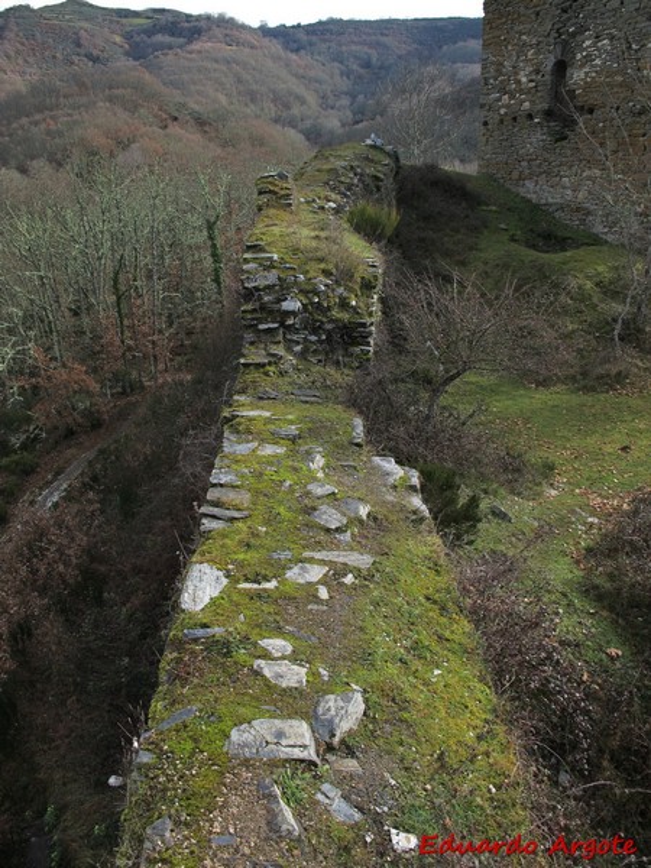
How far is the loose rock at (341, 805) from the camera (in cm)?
245.3
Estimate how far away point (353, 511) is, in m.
4.539
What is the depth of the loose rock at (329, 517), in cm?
436.7
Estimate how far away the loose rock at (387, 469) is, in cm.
537.5
